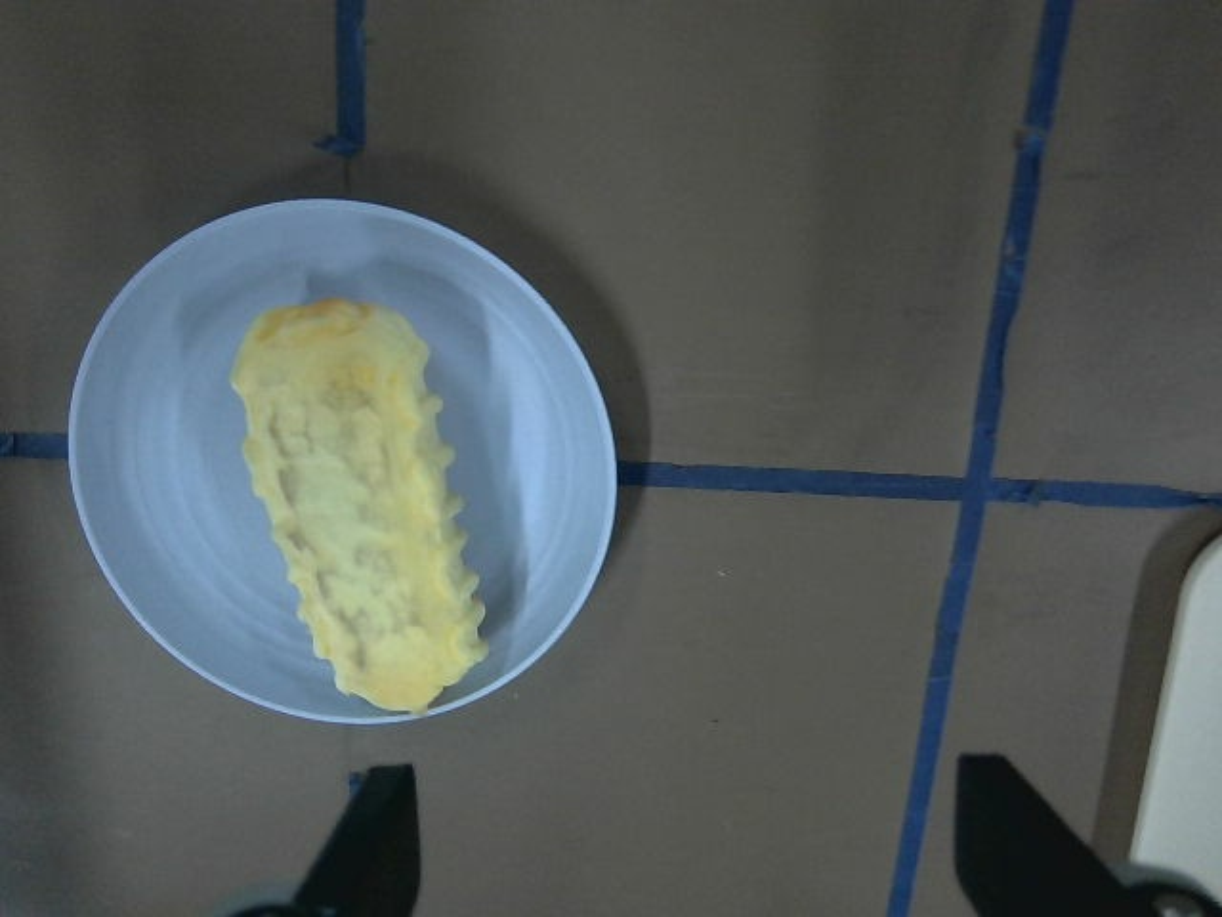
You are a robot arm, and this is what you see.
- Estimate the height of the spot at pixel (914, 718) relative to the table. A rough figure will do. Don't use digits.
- Zero inches
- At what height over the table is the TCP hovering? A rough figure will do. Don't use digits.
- Eight inches
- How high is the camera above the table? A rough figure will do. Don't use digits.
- Thirteen inches
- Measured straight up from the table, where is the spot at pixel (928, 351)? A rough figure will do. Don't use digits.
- Zero inches
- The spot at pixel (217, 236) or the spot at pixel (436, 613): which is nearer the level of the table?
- The spot at pixel (217, 236)
